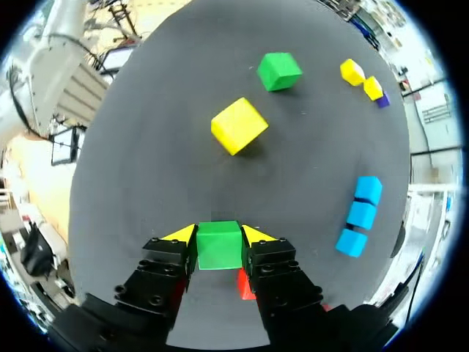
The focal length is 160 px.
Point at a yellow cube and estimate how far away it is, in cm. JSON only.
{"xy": [238, 124], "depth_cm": 10.5}
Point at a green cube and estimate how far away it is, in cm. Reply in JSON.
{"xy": [279, 71], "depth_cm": 11.2}
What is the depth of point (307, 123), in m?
0.143
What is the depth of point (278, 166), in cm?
13.9
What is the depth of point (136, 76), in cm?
13.0
